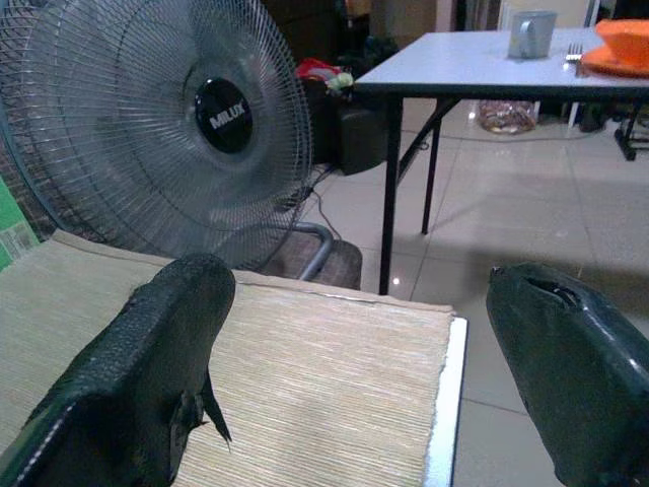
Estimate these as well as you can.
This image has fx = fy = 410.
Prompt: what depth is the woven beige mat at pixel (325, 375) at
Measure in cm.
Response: Depth: 21.5 cm.

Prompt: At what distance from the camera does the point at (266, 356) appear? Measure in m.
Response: I'd say 0.228 m.

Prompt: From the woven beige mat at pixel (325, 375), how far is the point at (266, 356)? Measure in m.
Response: Around 0.036 m.

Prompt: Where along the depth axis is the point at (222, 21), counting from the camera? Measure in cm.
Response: Somewhere near 50.7 cm.

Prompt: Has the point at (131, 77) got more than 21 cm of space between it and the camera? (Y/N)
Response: Y

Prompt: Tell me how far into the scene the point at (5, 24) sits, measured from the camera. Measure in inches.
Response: That's 13.7 in.

